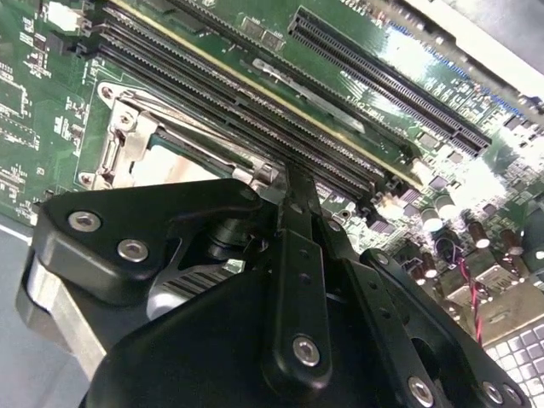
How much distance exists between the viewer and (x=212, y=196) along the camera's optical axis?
4.06 inches

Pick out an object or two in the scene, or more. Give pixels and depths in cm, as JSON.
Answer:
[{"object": "cpu", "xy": [165, 168], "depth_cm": 16.5}]

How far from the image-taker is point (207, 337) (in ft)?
0.210

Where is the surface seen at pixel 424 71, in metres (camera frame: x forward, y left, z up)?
(0.130, -0.059, 0.051)

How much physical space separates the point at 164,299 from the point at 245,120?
0.473 feet

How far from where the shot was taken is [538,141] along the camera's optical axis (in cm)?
13.9

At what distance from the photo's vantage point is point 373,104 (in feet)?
0.460

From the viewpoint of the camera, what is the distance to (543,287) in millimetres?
149

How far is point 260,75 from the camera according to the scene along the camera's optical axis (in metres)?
0.115

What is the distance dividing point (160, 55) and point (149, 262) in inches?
4.01

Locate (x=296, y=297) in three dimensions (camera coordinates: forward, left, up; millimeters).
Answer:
(75, -5, -21)

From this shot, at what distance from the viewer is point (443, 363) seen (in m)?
0.090

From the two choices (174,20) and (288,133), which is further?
(288,133)

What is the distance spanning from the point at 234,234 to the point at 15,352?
152 millimetres

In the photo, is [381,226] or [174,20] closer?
[174,20]

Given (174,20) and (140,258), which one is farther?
(174,20)

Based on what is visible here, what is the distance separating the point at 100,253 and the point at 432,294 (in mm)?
174

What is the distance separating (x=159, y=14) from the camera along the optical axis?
0.108m
